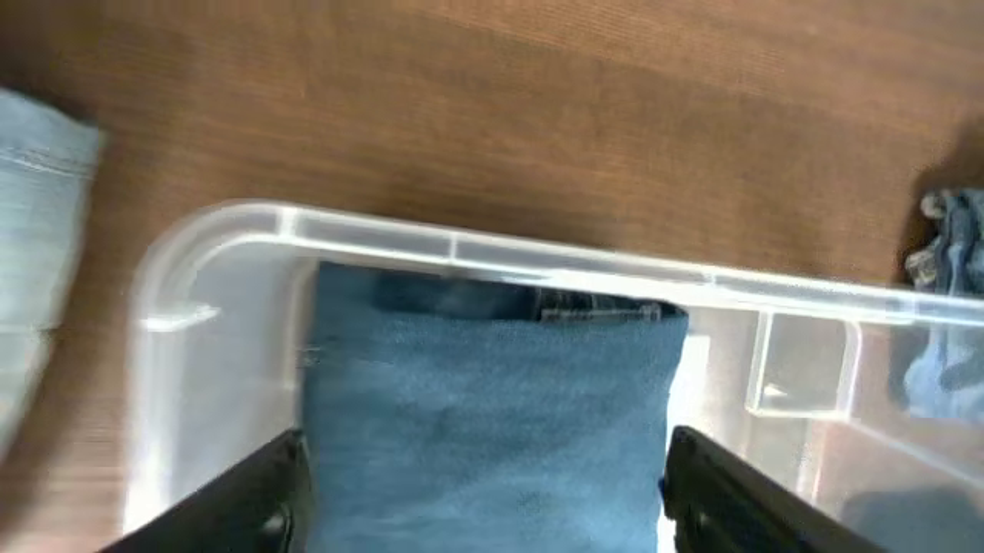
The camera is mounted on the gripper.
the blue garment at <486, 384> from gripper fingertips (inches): 4.0
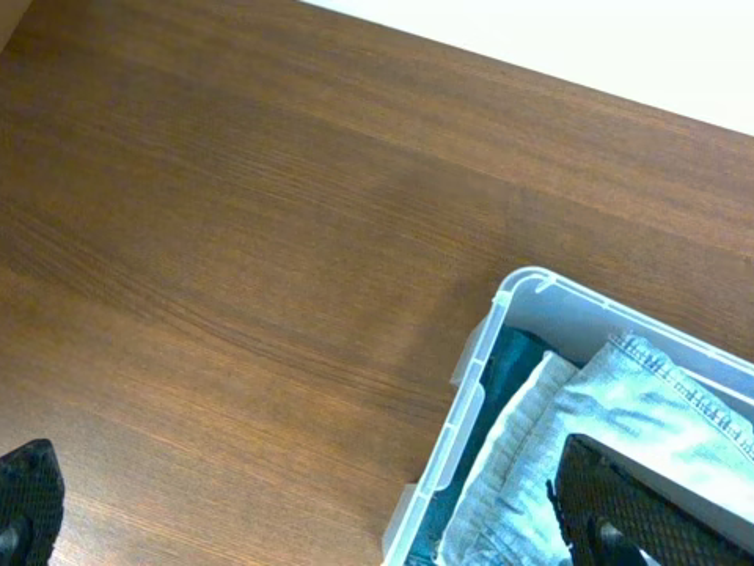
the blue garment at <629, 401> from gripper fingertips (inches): 14.5
